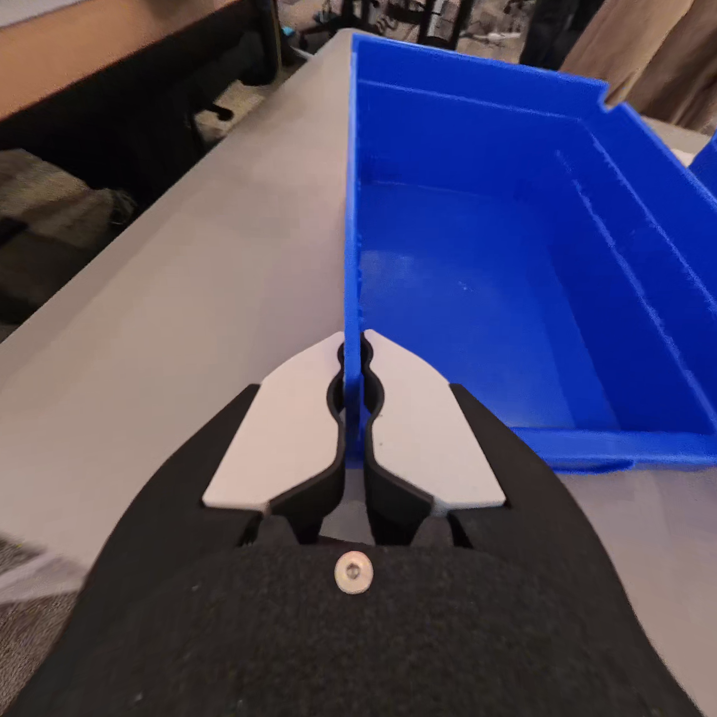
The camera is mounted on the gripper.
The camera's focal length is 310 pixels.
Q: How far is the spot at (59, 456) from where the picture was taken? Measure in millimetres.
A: 161 millimetres.
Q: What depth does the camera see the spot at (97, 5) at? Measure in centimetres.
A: 20.2 centimetres.
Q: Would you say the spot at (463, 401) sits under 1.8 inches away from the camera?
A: No.
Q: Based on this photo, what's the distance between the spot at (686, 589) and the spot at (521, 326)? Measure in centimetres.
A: 17.8 centimetres.
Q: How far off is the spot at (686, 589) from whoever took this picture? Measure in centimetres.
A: 17.1 centimetres.
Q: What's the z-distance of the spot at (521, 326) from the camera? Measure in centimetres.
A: 24.8 centimetres.
